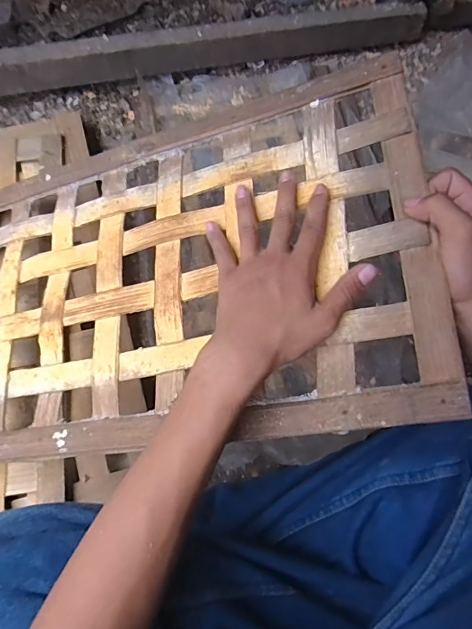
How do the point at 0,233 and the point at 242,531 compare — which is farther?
the point at 0,233

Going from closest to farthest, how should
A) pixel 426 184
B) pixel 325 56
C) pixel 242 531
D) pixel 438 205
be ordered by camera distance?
pixel 438 205
pixel 426 184
pixel 242 531
pixel 325 56

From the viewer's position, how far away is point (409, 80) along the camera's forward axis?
2.428ft

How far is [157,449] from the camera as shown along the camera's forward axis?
11.82 inches

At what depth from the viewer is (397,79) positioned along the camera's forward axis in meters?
0.39

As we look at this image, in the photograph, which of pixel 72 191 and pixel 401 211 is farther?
pixel 72 191

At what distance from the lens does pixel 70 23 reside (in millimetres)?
731

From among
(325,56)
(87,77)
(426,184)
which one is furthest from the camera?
(325,56)

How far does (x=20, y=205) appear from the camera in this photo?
547 mm

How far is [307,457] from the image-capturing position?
0.49 m

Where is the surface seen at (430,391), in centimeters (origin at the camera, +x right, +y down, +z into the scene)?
(14.0, 5.5, 31.7)

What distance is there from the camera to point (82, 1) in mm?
738

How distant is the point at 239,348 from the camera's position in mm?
319

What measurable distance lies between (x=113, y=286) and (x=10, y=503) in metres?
0.28

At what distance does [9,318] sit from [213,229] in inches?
10.32

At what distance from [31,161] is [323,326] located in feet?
1.66

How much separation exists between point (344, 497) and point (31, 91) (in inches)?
27.57

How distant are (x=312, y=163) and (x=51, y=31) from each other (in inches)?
23.79

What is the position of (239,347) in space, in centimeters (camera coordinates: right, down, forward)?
(0.2, 2.4, 31.9)

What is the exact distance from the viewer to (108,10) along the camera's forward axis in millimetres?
747

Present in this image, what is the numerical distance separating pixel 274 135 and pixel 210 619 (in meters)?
0.61

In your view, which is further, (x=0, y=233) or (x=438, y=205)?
(x=0, y=233)

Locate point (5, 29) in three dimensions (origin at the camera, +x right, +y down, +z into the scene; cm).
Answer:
(-38.8, -48.2, 72.9)
